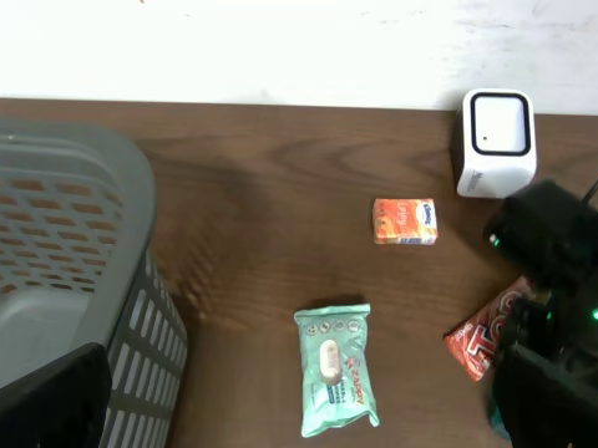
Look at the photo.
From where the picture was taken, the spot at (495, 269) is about 49 centimeters away.
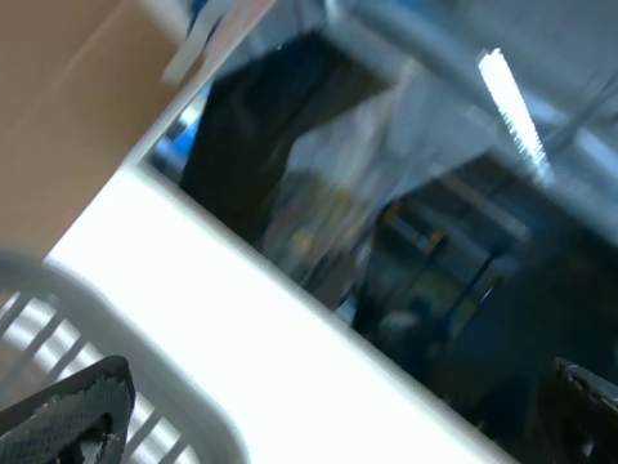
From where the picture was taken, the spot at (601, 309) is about 70 centimeters away.
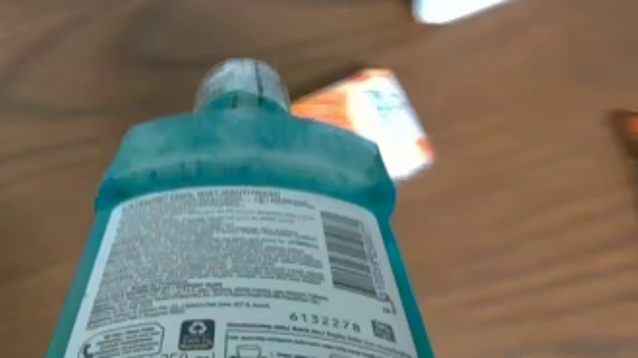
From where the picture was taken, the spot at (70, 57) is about 37 centimeters away.
